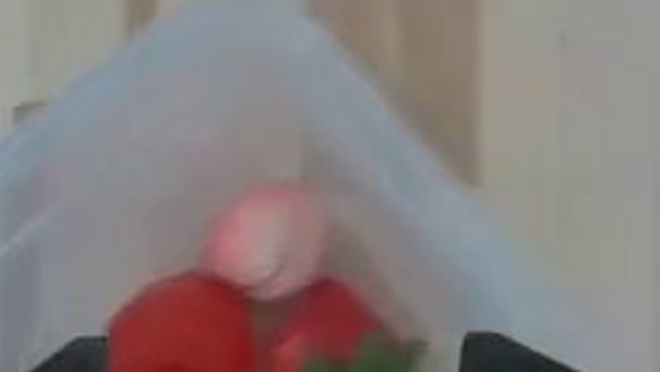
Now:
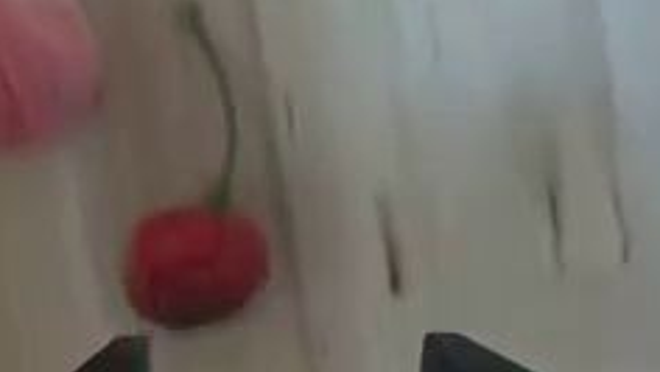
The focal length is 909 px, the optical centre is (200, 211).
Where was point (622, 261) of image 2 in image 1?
out of view
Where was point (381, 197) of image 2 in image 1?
out of view
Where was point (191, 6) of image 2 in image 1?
out of view
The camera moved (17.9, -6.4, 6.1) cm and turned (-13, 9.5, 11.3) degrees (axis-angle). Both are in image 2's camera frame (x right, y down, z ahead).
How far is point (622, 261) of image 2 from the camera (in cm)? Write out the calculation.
Match in image 1: out of view, so can't triangulate
Depth by eye ≈ 14.9 cm
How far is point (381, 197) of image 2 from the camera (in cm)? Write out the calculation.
Match in image 1: out of view, so can't triangulate
Depth by eye ≈ 15.2 cm
